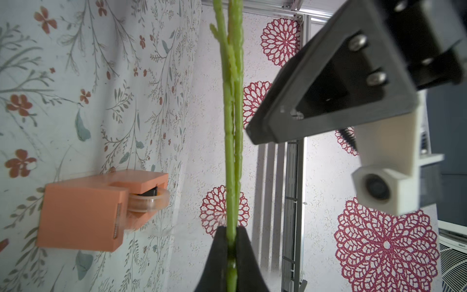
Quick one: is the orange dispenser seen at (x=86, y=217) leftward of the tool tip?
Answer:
Yes.
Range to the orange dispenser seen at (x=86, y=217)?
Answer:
Maybe 12.5 cm.
